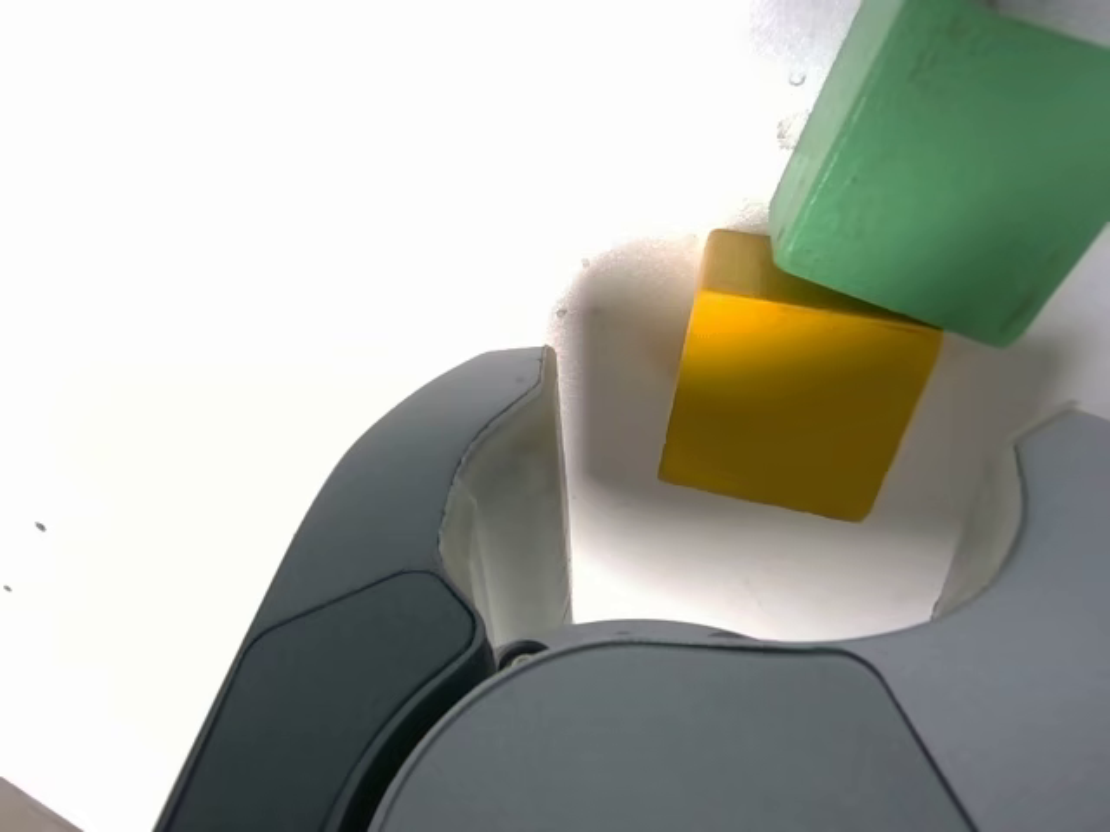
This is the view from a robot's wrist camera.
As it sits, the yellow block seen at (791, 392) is 4 centimeters tall.
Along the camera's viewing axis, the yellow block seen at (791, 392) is 12 centimeters out.
